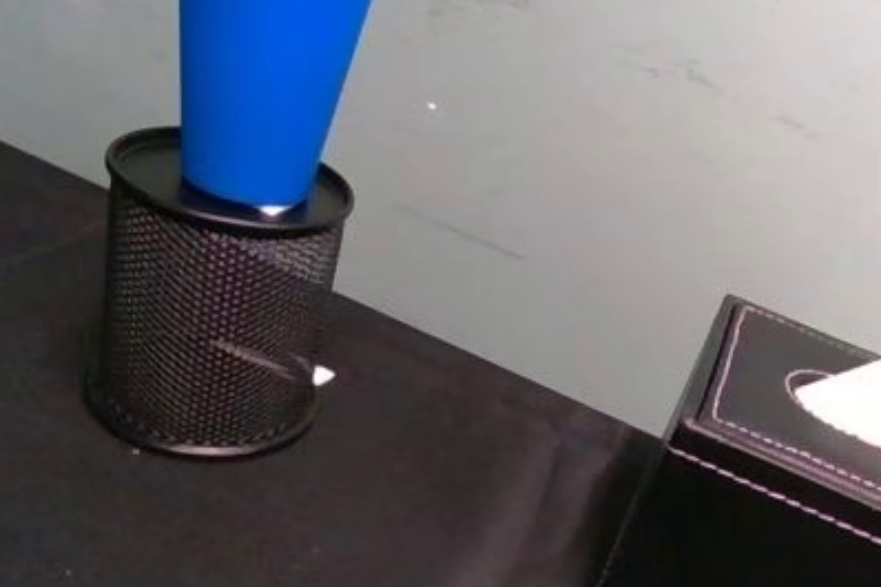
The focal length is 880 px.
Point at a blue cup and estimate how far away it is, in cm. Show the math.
Location: (273, 1)
Edges: (181, 43), (340, 91)
Size in pixels = sqrt((340 - 181)^2 + (91 - 43)^2) = 166 px
Real size: about 5.0 cm
Depth = focal length * real size / size in pixels = 880 * 5.0 / 166 = 26.5 cm
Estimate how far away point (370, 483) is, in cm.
34.3
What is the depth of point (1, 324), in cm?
35.7
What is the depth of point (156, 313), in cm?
29.4
